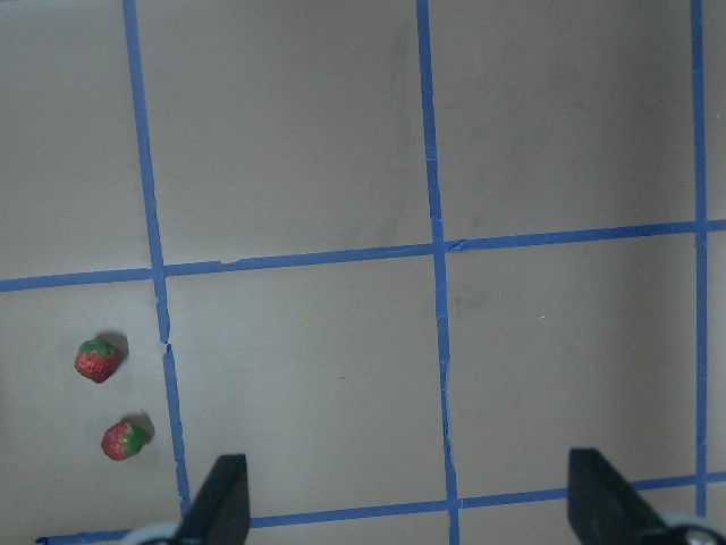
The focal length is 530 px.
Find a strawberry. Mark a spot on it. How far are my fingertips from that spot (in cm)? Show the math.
Where the fingertips would meet: at (404, 464), depth ≈ 16.0 cm
Strawberry: at (99, 358), depth ≈ 43.2 cm
Ahead = object depth − fingertip depth = 43.2 − 16.0 = 27.2 cm
Right of the fingertips ≈ -23.0 cm
Down from the fingertips ≈ 1.1 cm
Total distance = √(ahead² + right² + down²) = √(27.2² + (-23.0)² + 1.1²) = 35.6 cm
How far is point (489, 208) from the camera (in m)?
0.46
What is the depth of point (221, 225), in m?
0.45
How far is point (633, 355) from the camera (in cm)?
47.7
